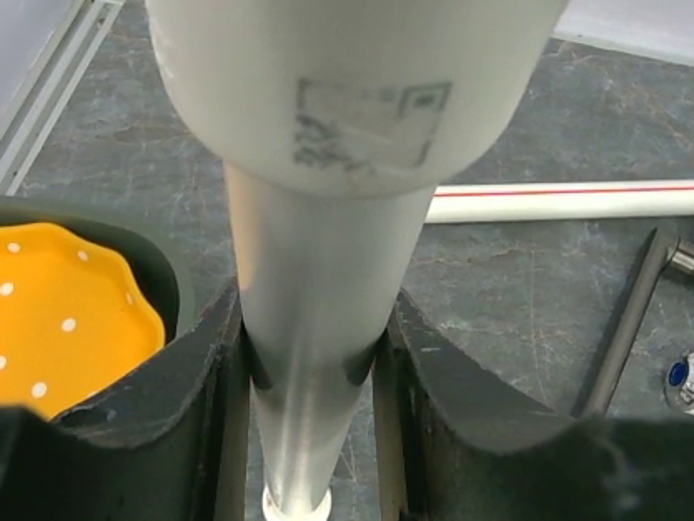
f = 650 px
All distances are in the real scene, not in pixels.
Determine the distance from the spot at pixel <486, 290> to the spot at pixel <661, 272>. About 4.5 inches
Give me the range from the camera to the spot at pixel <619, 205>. About 17.8 inches
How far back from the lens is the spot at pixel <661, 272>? About 17.1 inches
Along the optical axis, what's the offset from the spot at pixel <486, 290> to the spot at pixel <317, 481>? About -8.6 inches
